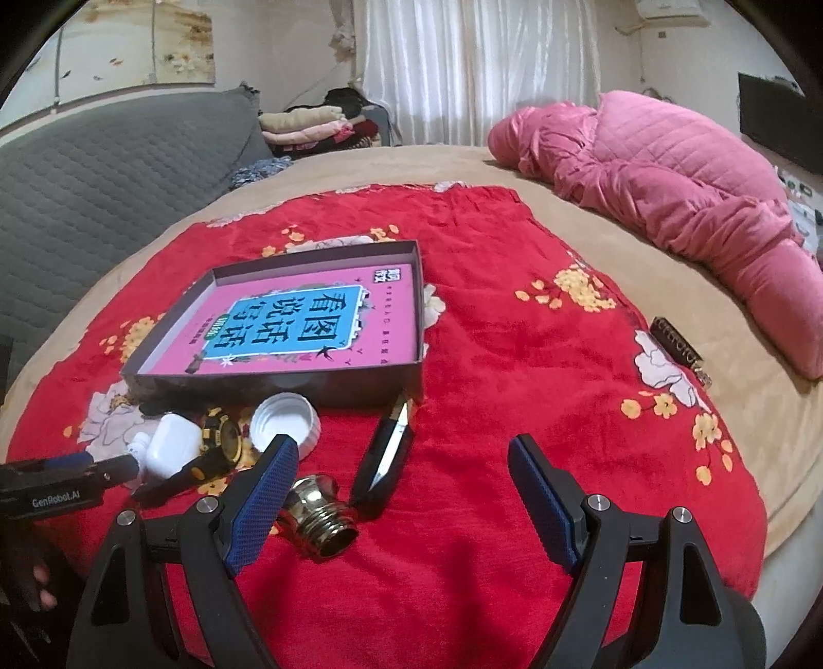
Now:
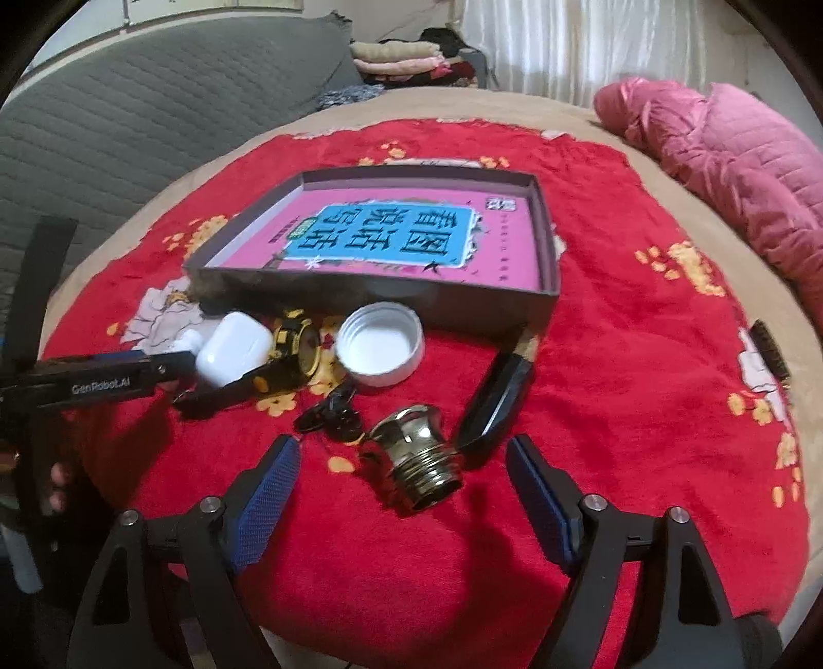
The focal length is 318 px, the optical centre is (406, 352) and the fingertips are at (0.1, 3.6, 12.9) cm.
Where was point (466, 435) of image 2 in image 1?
[358, 493]
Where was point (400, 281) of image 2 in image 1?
[293, 373]
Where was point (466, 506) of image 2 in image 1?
[368, 548]
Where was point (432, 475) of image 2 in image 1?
[327, 527]
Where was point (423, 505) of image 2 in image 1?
[332, 552]
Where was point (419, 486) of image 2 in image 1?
[319, 536]
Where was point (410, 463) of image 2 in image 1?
[308, 519]
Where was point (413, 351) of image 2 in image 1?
[309, 430]
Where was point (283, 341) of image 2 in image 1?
[208, 437]
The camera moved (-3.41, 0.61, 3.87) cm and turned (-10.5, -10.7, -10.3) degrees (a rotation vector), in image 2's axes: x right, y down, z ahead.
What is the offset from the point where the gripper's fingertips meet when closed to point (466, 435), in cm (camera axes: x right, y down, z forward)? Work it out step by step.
In image 1: (358, 493)
Lens distortion: too large to triangulate
Depth by eye ≈ 14.2 cm
Right of the camera ≈ 2.8 cm
Down from the camera ≈ 3.8 cm
Offset = (right, down, depth) - fingertips = (2.8, 3.8, 14.2) - (0.1, 3.6, 12.9) = (2.7, 0.2, 1.3) cm
Between the fingers? maybe
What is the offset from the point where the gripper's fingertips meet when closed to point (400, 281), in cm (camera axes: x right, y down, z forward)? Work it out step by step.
In image 1: (293, 373)
Lens distortion: too large to triangulate
Depth by eye ≈ 17.8 cm
Right of the camera = (x - centre x) × depth / focal length = (400 - 406) × 17.8 / 318 = -0.3 cm
Down from the camera = (y - centre y) × depth / focal length = (281 - 352) × 17.8 / 318 = -4.0 cm
Offset = (right, down, depth) - fingertips = (-0.3, -4.0, 17.8) - (0.1, 3.6, 12.9) = (-0.4, -7.6, 4.9) cm
Between the fingers? no
